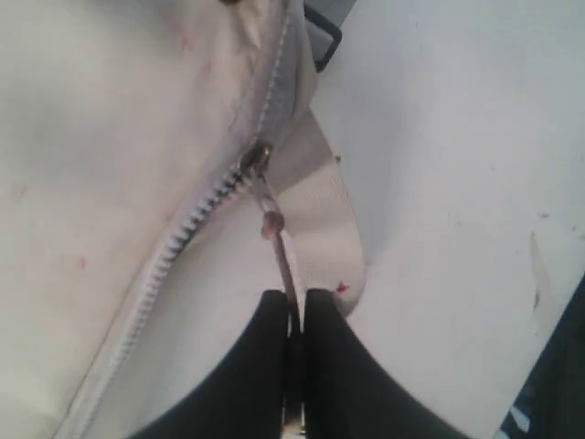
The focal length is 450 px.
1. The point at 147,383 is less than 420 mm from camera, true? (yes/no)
Yes
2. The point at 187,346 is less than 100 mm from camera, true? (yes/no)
No
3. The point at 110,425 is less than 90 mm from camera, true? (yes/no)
No
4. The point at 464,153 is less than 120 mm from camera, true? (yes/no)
No
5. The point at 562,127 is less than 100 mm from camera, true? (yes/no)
No
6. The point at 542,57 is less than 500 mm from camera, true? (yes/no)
Yes
